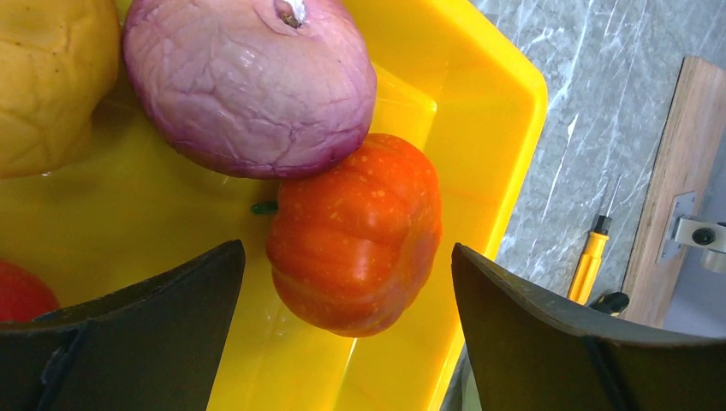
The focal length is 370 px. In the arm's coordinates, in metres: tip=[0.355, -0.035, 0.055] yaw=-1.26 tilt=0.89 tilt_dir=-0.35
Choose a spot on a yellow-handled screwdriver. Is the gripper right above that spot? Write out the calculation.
Yellow-handled screwdriver: pixel (589, 261)
Going straight down, the gripper lands at: (346, 251)
Offset right in the picture ≈ 0.331 m
Offset up in the picture ≈ -0.090 m
Picture right, in the arm's axes = (cos(yaw), sin(yaw)) = (cos(-1.26), sin(-1.26)) = (0.306, -0.952)
Picture up, in the arm's axes = (-sin(yaw), cos(yaw)) = (0.952, 0.306)
Move = offset right · picture right + offset up · picture up = 0.331 · (0.306, -0.952) + (-0.090) · (0.952, 0.306) = (0.016, -0.343) m
New position = tip + move = (0.355, -0.035) + (0.016, -0.343) = (0.371, -0.378) m
Length of the move = √(0.016² + (-0.343)²) = 0.343 m
Lined up (within 0.02 m)? 0.343 ≥ 0.02, so no
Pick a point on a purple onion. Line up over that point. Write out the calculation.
Purple onion: pixel (248, 81)
Going straight down, the gripper lands at: (346, 251)
Offset right in the picture ≈ -0.046 m
Offset up in the picture ≈ 0.061 m
Picture right, in the arm's axes = (cos(yaw), sin(yaw)) = (cos(-1.26), sin(-1.26)) = (0.306, -0.952)
Picture up, in the arm's axes = (-sin(yaw), cos(yaw)) = (0.952, 0.306)
Move = offset right · picture right + offset up · picture up = -0.046 · (0.306, -0.952) + 0.061 · (0.952, 0.306) = (0.044, 0.062) m
New position = tip + move = (0.355, -0.035) + (0.044, 0.062) = (0.399, 0.027) m
Length of the move = √(0.044² + 0.062²) = 0.076 m
Lined up to begin with (within 0.02 m)? 0.076 ≥ 0.02, so no
